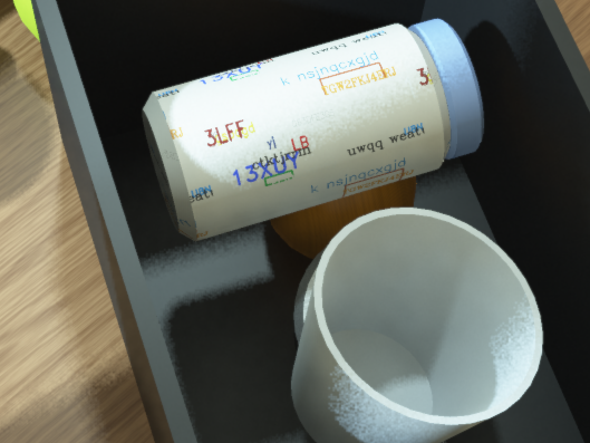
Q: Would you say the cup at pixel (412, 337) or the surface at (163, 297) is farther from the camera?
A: I'd go with the surface at (163, 297).
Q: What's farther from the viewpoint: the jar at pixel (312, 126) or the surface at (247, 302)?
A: The surface at (247, 302) sits farther back.
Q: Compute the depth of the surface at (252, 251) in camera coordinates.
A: Close to 70.0 centimeters.
